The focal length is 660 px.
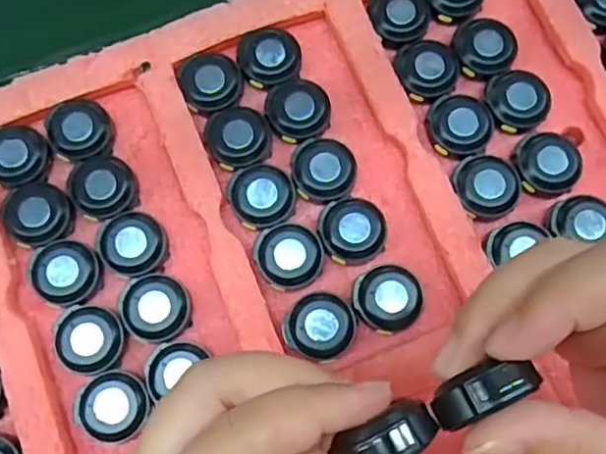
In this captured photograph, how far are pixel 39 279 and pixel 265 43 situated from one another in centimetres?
14.9

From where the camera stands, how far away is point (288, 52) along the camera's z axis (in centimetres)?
31.6

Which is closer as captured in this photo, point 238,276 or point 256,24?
point 238,276

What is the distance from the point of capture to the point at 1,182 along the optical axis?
304 millimetres

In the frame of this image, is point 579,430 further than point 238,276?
No

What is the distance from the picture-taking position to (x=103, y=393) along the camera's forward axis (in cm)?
27.7

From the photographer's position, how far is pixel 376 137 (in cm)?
31.9

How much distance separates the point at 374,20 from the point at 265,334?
0.161 metres

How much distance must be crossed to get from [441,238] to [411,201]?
0.082ft

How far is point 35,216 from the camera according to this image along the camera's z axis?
0.295 metres

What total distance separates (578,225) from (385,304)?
93mm

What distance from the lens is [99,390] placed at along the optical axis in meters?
0.278

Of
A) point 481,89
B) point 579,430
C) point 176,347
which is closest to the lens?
point 579,430

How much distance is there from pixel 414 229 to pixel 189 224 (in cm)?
10.4

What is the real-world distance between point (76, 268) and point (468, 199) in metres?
0.177

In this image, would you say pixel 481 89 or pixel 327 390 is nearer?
pixel 327 390

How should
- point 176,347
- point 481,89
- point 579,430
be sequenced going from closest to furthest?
point 579,430, point 176,347, point 481,89

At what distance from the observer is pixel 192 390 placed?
0.598 feet

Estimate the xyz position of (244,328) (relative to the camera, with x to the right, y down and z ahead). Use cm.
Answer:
(-2.5, 4.4, 28.5)

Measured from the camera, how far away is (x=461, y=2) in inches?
12.71

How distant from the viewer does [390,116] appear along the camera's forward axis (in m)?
0.310

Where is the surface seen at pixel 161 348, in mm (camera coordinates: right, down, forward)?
(-61, 52, 285)

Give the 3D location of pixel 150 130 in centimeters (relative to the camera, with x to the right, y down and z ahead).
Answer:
(-7.3, -4.6, 31.5)
